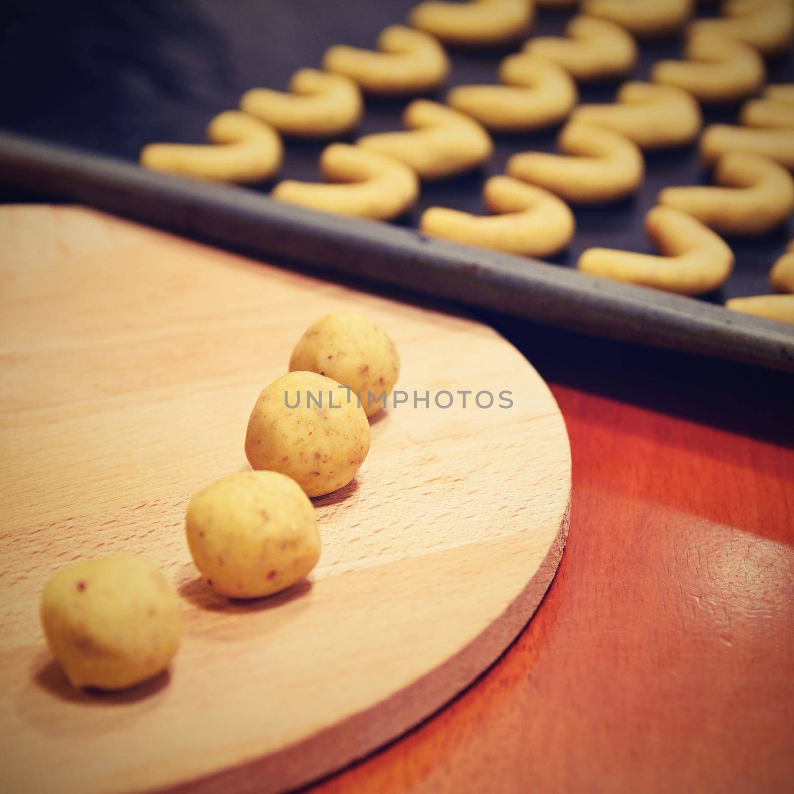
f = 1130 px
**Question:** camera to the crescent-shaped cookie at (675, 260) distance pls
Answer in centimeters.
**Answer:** About 36.8 cm.

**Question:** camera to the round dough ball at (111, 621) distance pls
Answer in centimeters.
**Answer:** About 23.4 cm.

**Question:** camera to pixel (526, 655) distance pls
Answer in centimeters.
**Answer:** About 26.9 cm.

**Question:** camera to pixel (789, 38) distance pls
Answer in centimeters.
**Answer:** About 49.7 cm.

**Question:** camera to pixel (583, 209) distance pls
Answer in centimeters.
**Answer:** About 42.9 cm.

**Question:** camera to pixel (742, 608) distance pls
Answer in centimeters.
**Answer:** About 28.2 cm.

